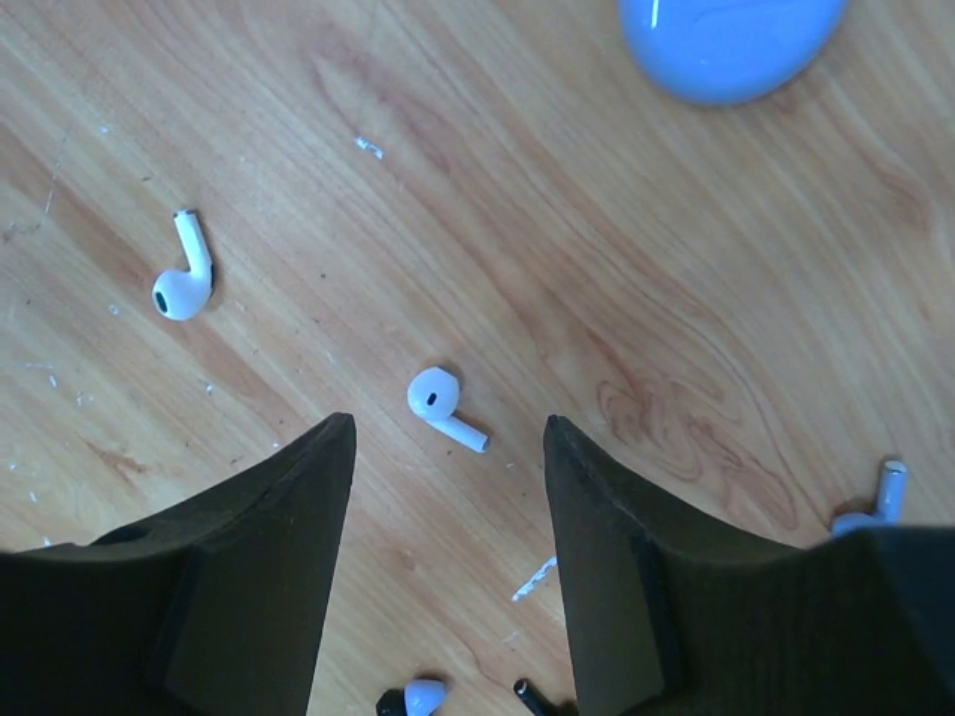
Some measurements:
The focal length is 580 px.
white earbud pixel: (443, 404)
